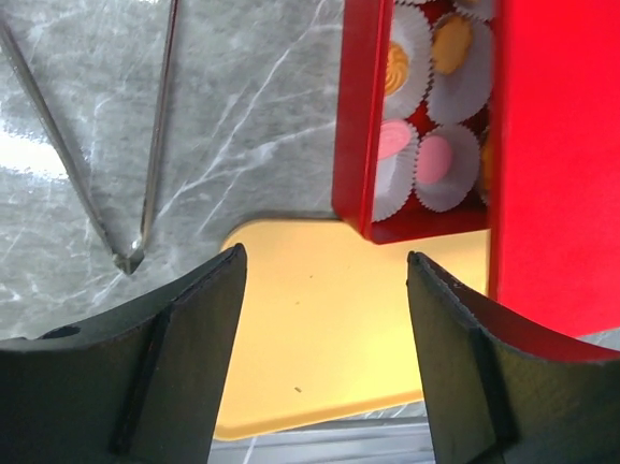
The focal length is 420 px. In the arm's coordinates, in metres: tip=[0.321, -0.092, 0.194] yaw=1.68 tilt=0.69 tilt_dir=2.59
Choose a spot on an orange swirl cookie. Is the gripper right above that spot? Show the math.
Orange swirl cookie: at (398, 60)
Where the gripper would land: (222, 153)
Error right in the picture ≈ 0.129 m
Error up in the picture ≈ 0.064 m
Picture right, in the arm's axes = (cos(yaw), sin(yaw)) = (cos(1.68), sin(1.68)) = (-0.109, 0.994)
Picture up, in the arm's axes = (-sin(yaw), cos(yaw)) = (-0.994, -0.109)
Move = error right · picture right + error up · picture up = 0.129 · (-0.109, 0.994) + 0.064 · (-0.994, -0.109) = (-0.078, 0.121) m
Goal = tip + move = (0.321, -0.092) + (-0.078, 0.121) = (0.243, 0.029) m
Length of the move = √((-0.078)² + 0.121²) = 0.144 m
Lined up (within 0.02 m)? 0.144 ≥ 0.02, so no
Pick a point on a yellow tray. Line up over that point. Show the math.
Yellow tray: at (326, 350)
Where the gripper would land: (222, 153)
Error right in the picture ≈ 0.082 m
Error up in the picture ≈ -0.203 m
Picture right, in the arm's axes = (cos(yaw), sin(yaw)) = (cos(1.68), sin(1.68)) = (-0.109, 0.994)
Picture up, in the arm's axes = (-sin(yaw), cos(yaw)) = (-0.994, -0.109)
Move = error right · picture right + error up · picture up = 0.082 · (-0.109, 0.994) + (-0.203) · (-0.994, -0.109) = (0.193, 0.104) m
Goal = tip + move = (0.321, -0.092) + (0.193, 0.104) = (0.514, 0.012) m
Length of the move = √(0.193² + 0.104²) = 0.219 m
Lined up to begin with (within 0.02 m)? 0.219 ≥ 0.02, so no
